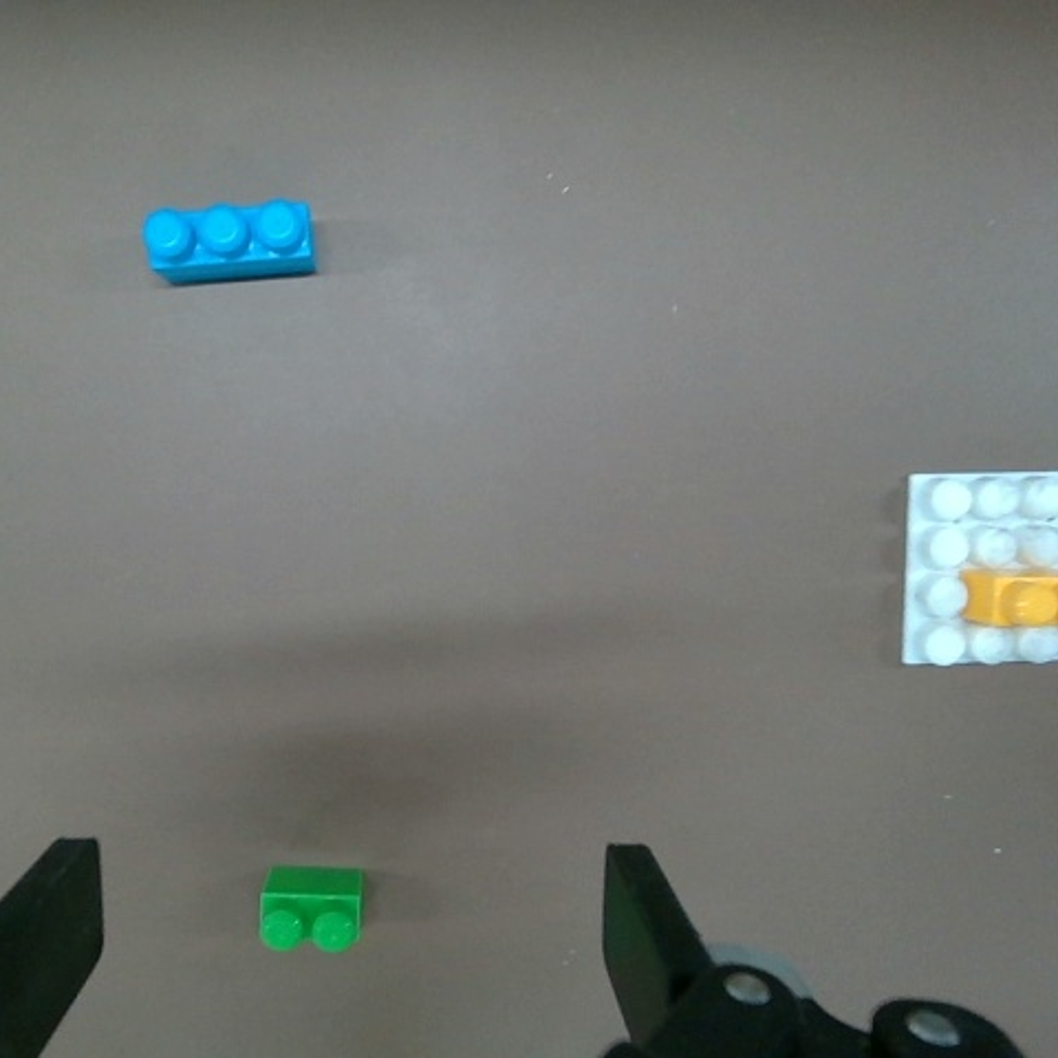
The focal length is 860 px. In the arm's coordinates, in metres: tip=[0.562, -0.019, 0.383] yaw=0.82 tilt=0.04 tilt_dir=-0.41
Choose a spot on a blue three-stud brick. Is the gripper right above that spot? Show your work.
Blue three-stud brick: pixel (210, 243)
Spot straight below the gripper: (387, 560)
Gap right in the image ≈ -0.095 m
Gap up in the image ≈ 0.192 m
Image right, in the arm's axes = (cos(yaw), sin(yaw)) = (cos(0.82), sin(0.82)) = (0.682, 0.731)
Image up, in the arm's axes = (-sin(yaw), cos(yaw)) = (-0.731, 0.682)
Move = gap right * image right + gap up * image up = -0.095 * (0.682, 0.731) + 0.192 * (-0.731, 0.682) = (-0.205, 0.061) m
Target = tip + move = (0.562, -0.019) + (-0.205, 0.061) = (0.357, 0.042) m
Length of the move = sqrt((-0.205)^2 + 0.061^2) = 0.214 m
Lined up (within 0.02 m)? 0.214 >= 0.02, so no
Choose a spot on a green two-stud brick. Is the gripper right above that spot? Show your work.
Green two-stud brick: pixel (307, 902)
Spot straight below the gripper: (387, 560)
Gap right in the image ≈ -0.056 m
Gap up in the image ≈ -0.214 m
Image right, in the arm's axes = (cos(yaw), sin(yaw)) = (cos(0.82), sin(0.82)) = (0.682, 0.731)
Image up, in the arm's axes = (-sin(yaw), cos(yaw)) = (-0.731, 0.682)
Move = gap right * image right + gap up * image up = -0.056 * (0.682, 0.731) + (-0.214) * (-0.731, 0.682) = (0.118, -0.187) m
Target = tip + move = (0.562, -0.019) + (0.118, -0.187) = (0.680, -0.206) m
Length of the move = sqrt(0.118^2 + (-0.187)^2) = 0.221 m
Lined up (within 0.02 m)? 0.221 >= 0.02, so no
